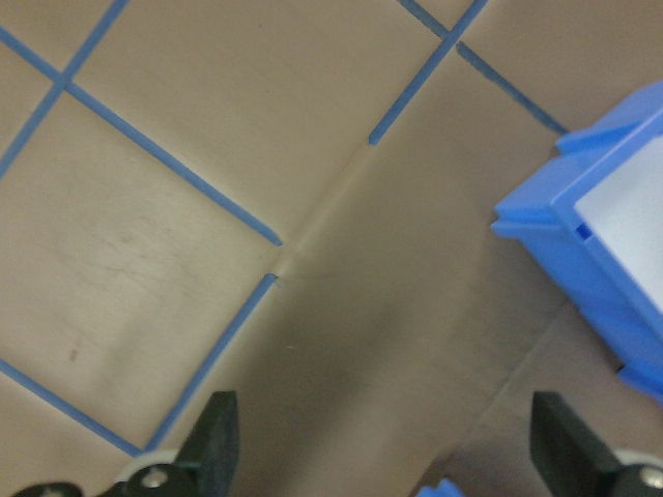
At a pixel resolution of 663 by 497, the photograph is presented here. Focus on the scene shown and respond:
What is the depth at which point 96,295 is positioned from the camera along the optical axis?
1.322 ft

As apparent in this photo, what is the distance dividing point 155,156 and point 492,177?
0.277 metres

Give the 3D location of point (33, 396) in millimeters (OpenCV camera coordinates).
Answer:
(-259, 126, 409)

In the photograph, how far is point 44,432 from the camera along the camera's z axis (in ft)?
1.349

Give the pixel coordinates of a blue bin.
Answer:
(601, 260)

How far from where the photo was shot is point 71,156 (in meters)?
0.394

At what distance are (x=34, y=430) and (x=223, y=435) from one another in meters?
0.380

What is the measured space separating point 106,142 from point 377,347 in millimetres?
281

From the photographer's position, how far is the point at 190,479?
4.12 inches

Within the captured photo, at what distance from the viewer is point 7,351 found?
0.407 m

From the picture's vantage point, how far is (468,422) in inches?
16.06

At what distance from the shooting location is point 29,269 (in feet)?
1.317

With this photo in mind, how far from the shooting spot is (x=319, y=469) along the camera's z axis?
1.351 feet

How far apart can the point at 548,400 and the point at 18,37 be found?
0.456m

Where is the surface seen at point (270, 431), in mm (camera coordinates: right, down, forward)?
(-56, 156, 410)
